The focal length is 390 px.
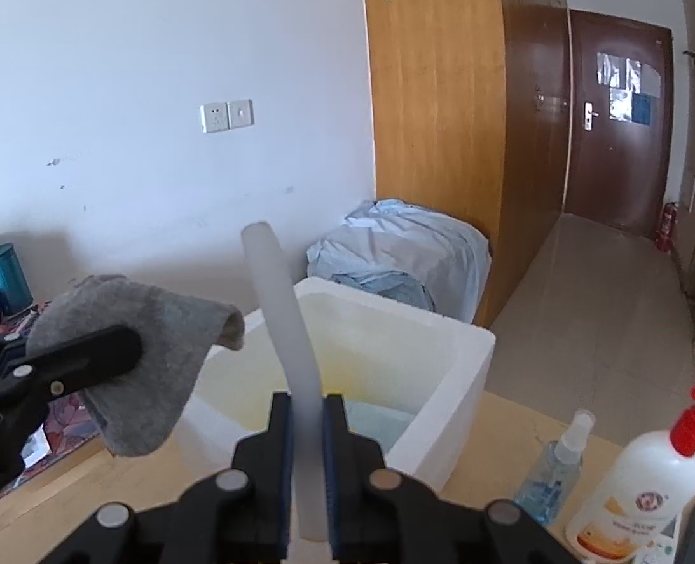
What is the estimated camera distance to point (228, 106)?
41.17 inches

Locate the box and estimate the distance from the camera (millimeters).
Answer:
(458, 380), 228 millimeters

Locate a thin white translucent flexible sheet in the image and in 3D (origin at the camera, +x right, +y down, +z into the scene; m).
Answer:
(283,329), at (-0.020, 0.015, 0.120)

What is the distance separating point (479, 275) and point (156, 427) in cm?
147.7

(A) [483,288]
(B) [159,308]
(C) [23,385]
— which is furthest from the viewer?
(A) [483,288]

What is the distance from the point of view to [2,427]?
6.6 cm

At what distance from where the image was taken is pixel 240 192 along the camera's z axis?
118.1 centimetres

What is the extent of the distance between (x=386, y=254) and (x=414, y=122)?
23.79 inches

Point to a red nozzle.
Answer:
(691,427)

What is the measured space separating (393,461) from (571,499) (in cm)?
25.8

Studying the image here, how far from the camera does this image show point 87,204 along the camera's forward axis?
0.79 m

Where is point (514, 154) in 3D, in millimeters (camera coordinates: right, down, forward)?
(704, -534, 1467)

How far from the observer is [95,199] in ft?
2.65

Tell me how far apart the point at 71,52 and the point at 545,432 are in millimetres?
1154

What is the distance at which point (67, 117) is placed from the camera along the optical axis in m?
0.69

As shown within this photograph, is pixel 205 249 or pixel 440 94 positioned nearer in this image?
pixel 205 249

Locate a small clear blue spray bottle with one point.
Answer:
(557, 472)

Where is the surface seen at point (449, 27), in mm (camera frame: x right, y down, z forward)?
(416, -973, 1226)

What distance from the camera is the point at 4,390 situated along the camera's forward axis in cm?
7.8

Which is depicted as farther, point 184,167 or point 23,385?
point 184,167

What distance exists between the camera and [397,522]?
6.7cm
